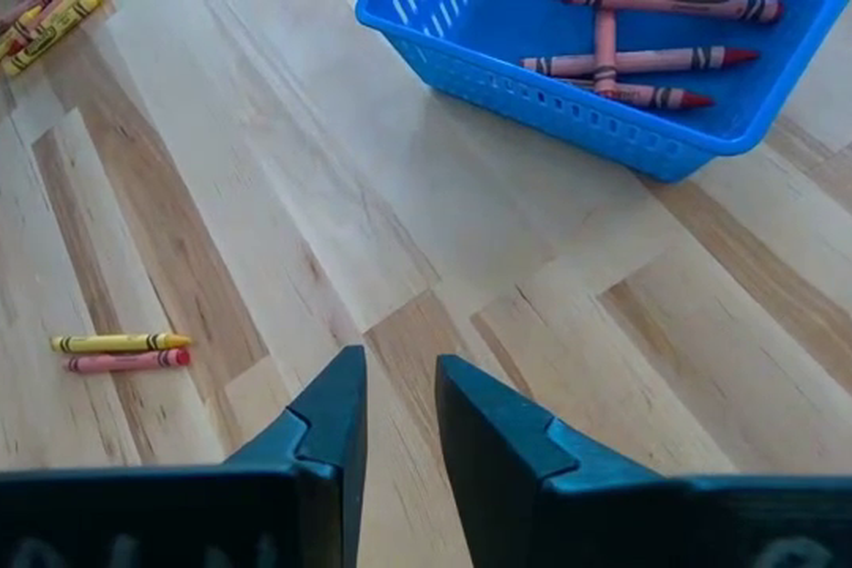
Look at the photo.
(1) If this photo were cropped to just its left half, would most of the yellow crayon near <93, 344> survive the crop?
Solution: yes
(2) If x-coordinates increased from the right edge toward the left edge, would the yellow crayon near <93, 344> have a lower x-coordinate than the red crayon near <693, 57>?
Solution: no
(3) If I poke the left side of the red crayon near <693, 57>, as seen in the image, does it move closer to the pink crayon near <174, 357>?
Solution: no
